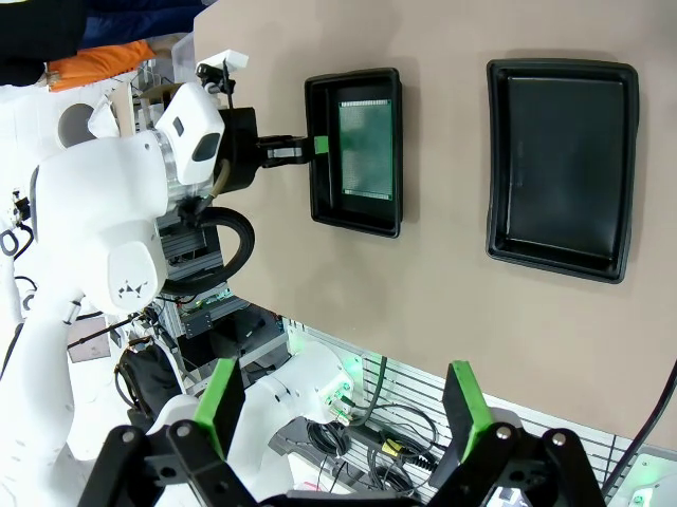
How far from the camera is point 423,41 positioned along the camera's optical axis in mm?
348

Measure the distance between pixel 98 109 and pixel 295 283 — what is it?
1528 millimetres

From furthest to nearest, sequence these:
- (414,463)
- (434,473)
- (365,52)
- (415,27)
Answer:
(414,463) → (434,473) → (365,52) → (415,27)

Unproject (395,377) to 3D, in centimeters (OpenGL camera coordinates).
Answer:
(11.7, -23.0, -74.7)

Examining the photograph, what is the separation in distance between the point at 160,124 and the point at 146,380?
1.681 meters

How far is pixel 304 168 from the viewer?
0.531m

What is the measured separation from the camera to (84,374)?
232.5cm

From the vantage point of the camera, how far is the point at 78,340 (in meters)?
2.177

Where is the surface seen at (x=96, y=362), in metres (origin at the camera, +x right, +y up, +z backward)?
(-1.833, -0.743, -2.406)

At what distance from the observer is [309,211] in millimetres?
552

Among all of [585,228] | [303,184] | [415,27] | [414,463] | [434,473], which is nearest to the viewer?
[585,228]

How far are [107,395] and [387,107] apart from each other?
295.0 centimetres

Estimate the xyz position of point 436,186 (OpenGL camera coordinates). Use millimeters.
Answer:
(108, 87, -402)

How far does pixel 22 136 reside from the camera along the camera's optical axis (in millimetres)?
2059

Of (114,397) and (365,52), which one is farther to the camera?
(114,397)

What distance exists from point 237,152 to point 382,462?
0.812 m

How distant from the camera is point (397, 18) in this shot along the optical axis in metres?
0.356

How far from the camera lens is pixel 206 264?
5.756 feet

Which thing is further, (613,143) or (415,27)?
(415,27)

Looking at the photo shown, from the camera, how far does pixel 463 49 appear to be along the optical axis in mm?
322

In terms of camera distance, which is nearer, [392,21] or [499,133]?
[499,133]

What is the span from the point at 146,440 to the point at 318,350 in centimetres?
75.8

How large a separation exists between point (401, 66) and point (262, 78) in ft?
0.814
